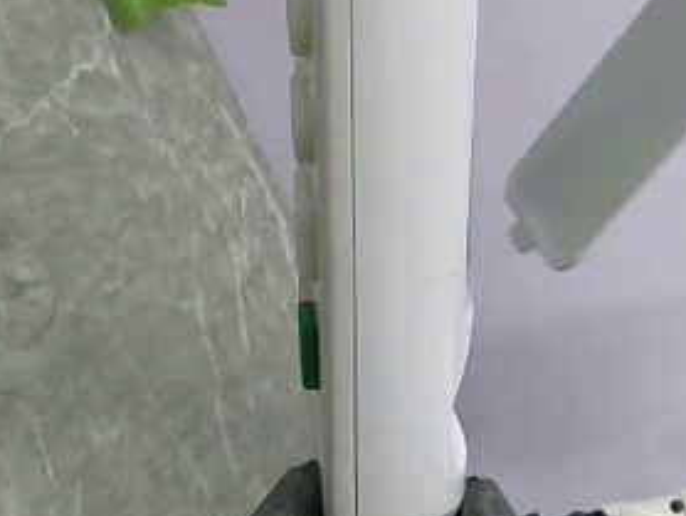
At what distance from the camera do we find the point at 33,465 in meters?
0.378

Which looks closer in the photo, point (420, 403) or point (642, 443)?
point (420, 403)

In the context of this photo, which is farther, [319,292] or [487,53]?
[487,53]

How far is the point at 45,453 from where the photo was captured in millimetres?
387

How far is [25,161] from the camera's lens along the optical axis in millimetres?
477

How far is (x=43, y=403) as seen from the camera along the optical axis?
1.314 feet

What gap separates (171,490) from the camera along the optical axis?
449mm

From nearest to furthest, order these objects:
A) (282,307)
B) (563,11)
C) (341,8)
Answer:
(341,8), (282,307), (563,11)

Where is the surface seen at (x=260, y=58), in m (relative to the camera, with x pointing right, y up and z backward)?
(-0.064, 0.158, -0.812)

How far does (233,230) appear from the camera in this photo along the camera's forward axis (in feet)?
2.143

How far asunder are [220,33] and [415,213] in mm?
733

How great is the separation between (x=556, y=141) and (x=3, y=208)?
36.2 cm

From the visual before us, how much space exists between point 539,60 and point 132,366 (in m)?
0.424

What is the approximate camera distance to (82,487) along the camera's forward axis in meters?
0.395

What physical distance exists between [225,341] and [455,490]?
44.5 cm

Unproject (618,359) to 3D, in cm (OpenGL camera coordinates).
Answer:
(22.0, -8.0, -75.2)

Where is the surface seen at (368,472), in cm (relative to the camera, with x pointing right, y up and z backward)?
(0.3, -2.8, -12.4)

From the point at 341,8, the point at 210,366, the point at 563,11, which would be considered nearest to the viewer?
the point at 341,8

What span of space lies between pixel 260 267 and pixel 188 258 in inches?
3.79

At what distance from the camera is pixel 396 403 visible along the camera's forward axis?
122 mm

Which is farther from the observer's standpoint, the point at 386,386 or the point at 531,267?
the point at 531,267

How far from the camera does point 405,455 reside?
12.4cm

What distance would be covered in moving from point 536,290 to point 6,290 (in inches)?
17.96
